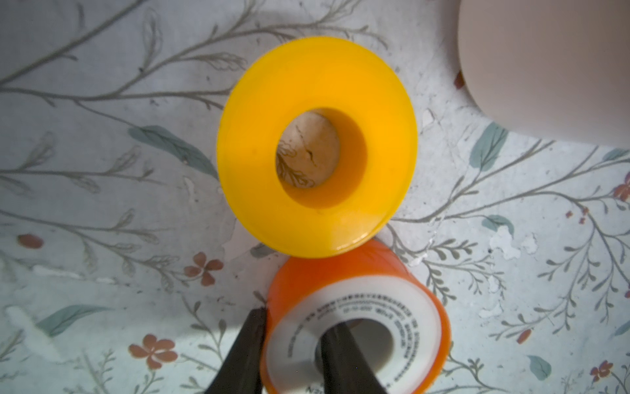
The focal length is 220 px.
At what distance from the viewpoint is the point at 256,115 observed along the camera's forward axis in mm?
63

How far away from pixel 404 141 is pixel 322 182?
0.032 metres

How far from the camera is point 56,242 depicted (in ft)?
0.274

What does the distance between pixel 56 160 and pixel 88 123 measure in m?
0.017

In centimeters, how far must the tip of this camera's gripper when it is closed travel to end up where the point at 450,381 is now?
11.0

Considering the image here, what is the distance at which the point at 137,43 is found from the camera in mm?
71

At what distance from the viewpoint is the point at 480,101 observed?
79 mm

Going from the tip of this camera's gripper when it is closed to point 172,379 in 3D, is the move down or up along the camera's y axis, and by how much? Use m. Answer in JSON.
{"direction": "down", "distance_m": 0.032}

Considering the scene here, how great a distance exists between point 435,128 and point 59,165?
141 mm

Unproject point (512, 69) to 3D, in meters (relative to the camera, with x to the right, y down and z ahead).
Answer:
(0.062, -0.034, 0.064)

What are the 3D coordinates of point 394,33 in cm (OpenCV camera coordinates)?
(3.4, -5.4, 7.9)

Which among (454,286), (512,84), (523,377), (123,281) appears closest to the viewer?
(512,84)

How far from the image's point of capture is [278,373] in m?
0.076

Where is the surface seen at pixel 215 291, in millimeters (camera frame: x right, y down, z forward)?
(-36, 39, 95)

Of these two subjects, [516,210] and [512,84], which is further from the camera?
[516,210]

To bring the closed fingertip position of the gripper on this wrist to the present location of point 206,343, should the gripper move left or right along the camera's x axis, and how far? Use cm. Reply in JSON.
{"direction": "left", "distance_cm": 4.3}

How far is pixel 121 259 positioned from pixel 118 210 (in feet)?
0.063

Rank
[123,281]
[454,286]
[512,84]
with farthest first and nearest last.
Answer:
[454,286], [123,281], [512,84]

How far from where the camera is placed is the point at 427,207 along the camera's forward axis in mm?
99

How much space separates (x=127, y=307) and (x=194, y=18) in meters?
0.108

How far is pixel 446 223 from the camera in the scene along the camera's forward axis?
102mm

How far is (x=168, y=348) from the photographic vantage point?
0.328 feet

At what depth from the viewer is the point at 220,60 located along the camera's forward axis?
0.075 meters

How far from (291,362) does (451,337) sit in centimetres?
10.0

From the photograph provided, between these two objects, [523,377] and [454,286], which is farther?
[523,377]

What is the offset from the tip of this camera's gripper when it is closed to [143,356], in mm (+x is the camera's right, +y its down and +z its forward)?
(-71, 18, 5)

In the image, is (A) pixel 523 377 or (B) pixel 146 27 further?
(A) pixel 523 377
